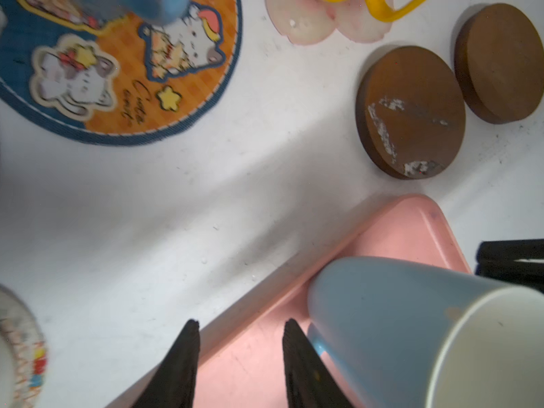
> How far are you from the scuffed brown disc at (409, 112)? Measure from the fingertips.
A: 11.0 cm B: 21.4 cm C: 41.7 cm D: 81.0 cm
B
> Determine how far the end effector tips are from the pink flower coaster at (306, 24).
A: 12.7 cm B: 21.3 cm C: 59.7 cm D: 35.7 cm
B
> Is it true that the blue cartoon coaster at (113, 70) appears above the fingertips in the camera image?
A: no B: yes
B
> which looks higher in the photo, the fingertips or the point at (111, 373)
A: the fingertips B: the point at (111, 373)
A
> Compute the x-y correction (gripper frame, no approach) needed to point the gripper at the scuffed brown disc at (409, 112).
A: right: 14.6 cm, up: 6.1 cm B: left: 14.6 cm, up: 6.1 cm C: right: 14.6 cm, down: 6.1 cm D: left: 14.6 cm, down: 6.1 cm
A
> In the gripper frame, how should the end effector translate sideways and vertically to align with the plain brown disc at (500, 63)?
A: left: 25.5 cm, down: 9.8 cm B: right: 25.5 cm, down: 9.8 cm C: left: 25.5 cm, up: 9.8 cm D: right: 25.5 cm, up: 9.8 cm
D
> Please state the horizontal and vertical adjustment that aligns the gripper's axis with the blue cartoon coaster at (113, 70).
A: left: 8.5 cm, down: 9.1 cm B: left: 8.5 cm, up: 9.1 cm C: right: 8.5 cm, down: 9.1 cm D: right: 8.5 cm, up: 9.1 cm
B
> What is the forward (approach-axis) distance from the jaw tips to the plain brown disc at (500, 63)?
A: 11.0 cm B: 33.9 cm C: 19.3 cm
C
